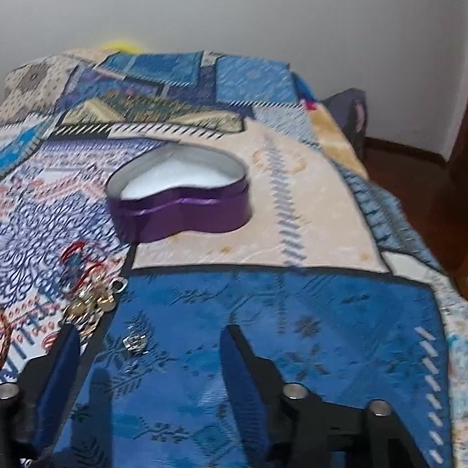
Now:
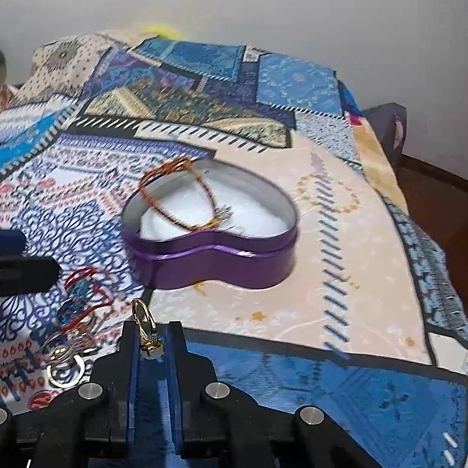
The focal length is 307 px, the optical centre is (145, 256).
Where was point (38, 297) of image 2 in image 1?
[41, 263]
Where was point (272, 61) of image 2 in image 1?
[228, 62]
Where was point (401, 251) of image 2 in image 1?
[348, 195]
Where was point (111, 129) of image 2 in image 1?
[87, 134]
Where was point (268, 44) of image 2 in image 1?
[224, 48]
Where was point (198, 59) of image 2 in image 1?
[159, 69]
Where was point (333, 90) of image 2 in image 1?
[287, 81]
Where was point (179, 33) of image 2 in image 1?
[139, 47]
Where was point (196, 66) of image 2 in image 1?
[158, 75]
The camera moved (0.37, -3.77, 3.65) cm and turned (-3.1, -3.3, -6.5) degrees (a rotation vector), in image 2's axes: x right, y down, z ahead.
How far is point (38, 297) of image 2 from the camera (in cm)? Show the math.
Match in image 1: (41, 263)
Lens distortion: too large to triangulate
Depth ≈ 17.6 cm
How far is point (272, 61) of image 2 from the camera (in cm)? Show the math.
Match in image 1: (228, 62)
Lens distortion: too large to triangulate
Depth ≈ 57.9 cm
